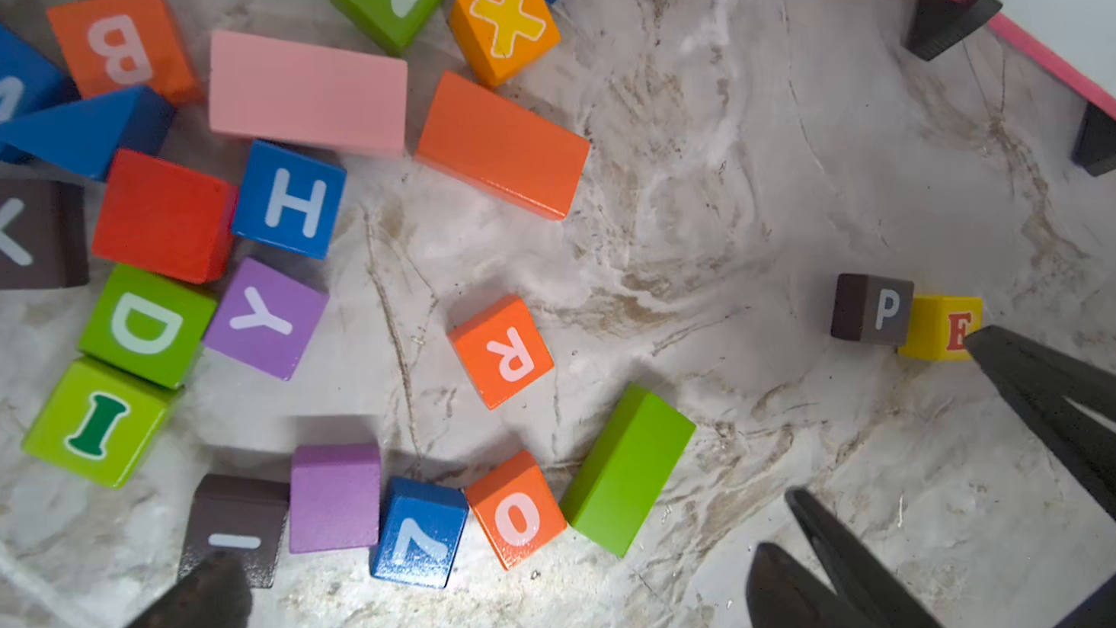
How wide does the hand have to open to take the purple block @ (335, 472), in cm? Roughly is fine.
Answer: 3
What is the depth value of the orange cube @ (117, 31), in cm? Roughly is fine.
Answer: 15
